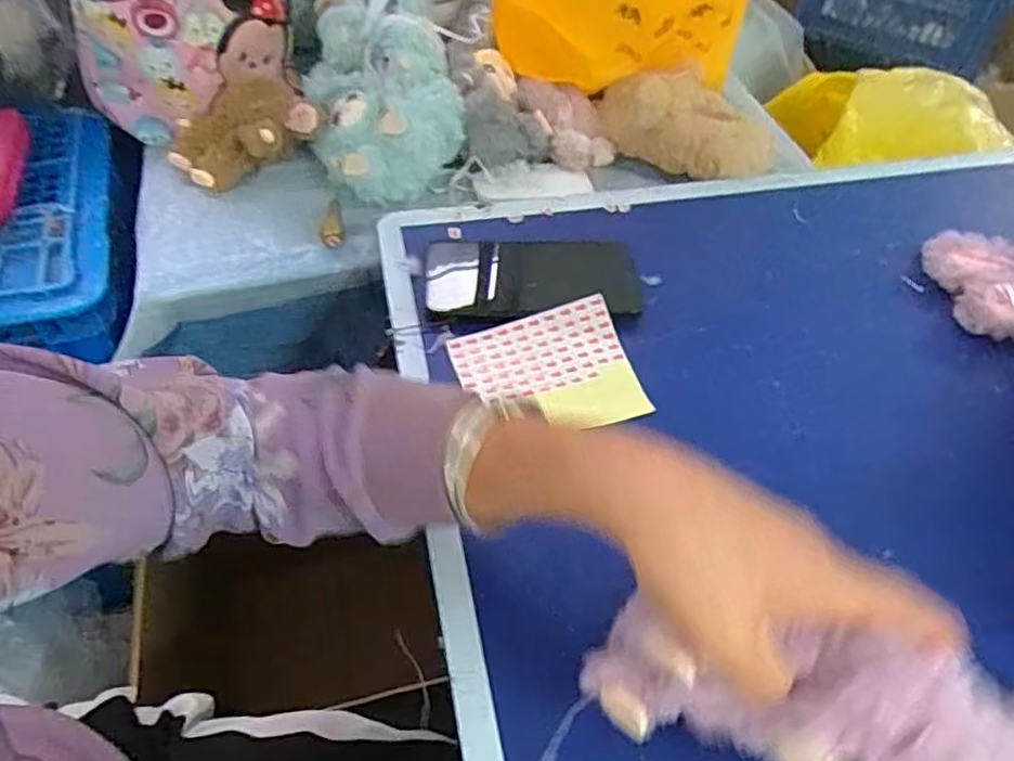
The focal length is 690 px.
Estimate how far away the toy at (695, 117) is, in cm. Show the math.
Opposite edges: (603, 92), (772, 157)
Real size ~ 17.2 cm
Size in the image = sqrt((772 - 603)**2 + (157 - 92)**2) = 181 px
Distance from the camera = focal length * real size / size in the image = 690 * 17.2 / 181 = 65.6 cm
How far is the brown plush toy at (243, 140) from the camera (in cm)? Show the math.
Opposite edges: (290, 86), (193, 183)
Real size ~ 12.7 cm
Size in the image = sqrt((290 - 193)**2 + (183 - 86)**2) = 137 px
Distance from the camera = focal length * real size / size in the image = 690 * 12.7 / 137 = 64.0 cm
